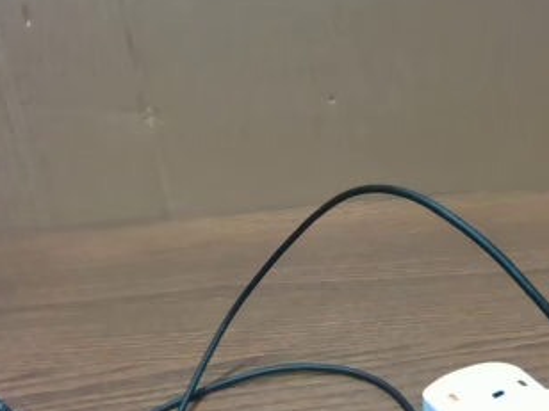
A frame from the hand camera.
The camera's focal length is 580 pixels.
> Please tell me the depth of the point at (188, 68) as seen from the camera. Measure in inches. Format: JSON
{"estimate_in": 23.6}
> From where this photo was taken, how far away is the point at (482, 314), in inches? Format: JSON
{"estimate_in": 16.4}
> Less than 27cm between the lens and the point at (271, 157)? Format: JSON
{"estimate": false}
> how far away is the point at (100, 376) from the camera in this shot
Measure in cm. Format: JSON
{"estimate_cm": 41.2}
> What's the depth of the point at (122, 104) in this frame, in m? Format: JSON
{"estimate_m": 0.619}
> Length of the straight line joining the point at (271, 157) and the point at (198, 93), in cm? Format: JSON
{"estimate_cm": 10.1}
